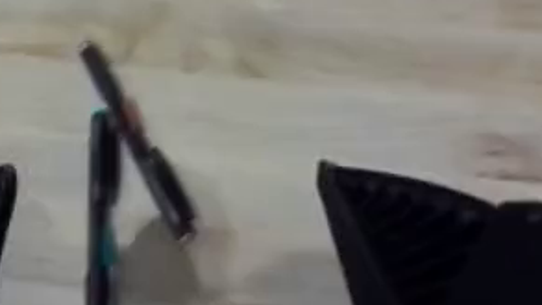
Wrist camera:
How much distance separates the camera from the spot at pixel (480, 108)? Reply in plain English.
I'd estimate 40.6 centimeters.

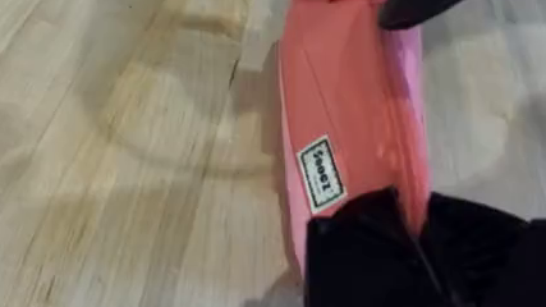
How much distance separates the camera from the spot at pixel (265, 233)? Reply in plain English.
I'd estimate 25.5 centimeters.

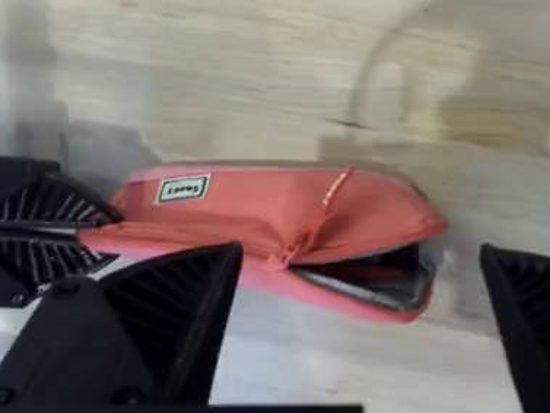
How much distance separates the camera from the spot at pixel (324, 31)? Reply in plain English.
I'd estimate 35.7 centimeters.

